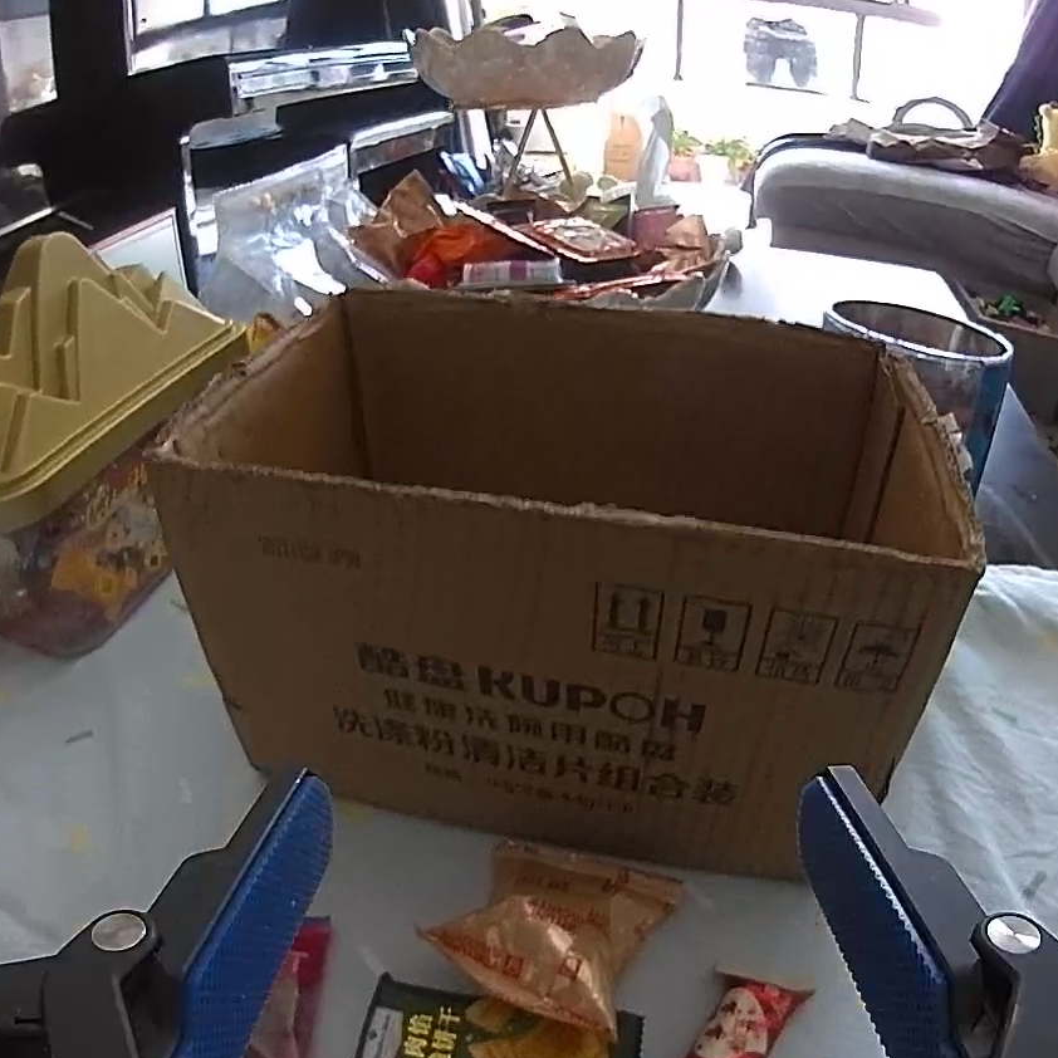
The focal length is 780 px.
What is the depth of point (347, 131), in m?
1.812
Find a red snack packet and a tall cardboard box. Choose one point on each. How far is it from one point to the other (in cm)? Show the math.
Red snack packet: at (753, 1009), depth ~ 20.4 cm
Tall cardboard box: at (564, 573), depth ~ 18.8 cm
Gap across the image ~ 14.6 cm
Depth gap = 20.4 - 18.8 = 1.6 cm
Straight-line distance = sqrt(gap across the image**2 + depth gap**2) = sqrt(14.6**2 + 1.6**2) = 14.7 cm
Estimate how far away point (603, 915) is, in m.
0.218
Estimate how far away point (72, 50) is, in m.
1.239
